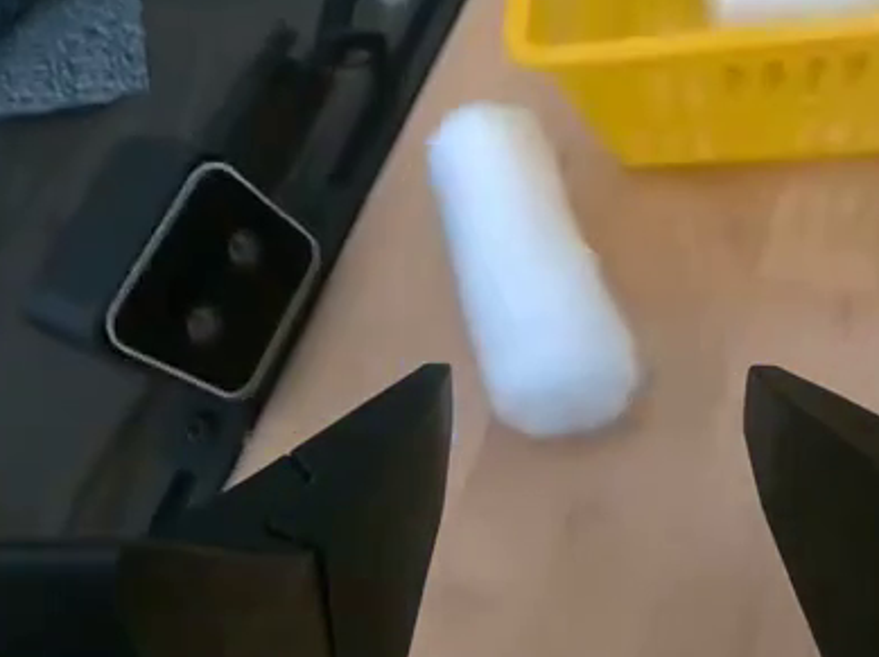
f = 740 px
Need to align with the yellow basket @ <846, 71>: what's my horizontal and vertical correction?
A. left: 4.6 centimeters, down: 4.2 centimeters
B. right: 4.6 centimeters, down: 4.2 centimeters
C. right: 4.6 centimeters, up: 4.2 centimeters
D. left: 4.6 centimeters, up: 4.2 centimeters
C. right: 4.6 centimeters, up: 4.2 centimeters
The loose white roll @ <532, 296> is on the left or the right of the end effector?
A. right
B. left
B. left
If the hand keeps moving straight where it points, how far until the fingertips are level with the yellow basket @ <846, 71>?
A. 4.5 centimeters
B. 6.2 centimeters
A. 4.5 centimeters
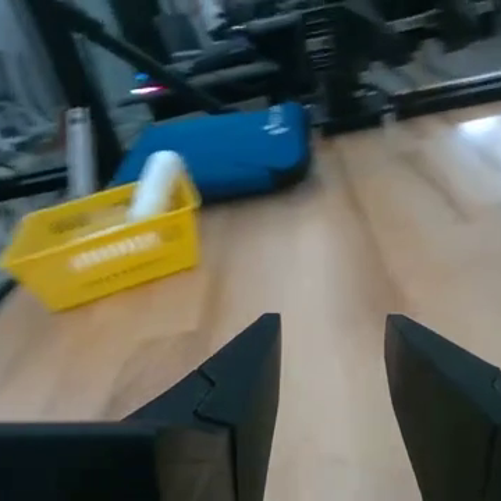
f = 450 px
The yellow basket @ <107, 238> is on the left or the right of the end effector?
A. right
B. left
B. left
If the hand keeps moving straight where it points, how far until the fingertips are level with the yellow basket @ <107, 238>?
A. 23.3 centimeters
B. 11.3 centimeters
A. 23.3 centimeters
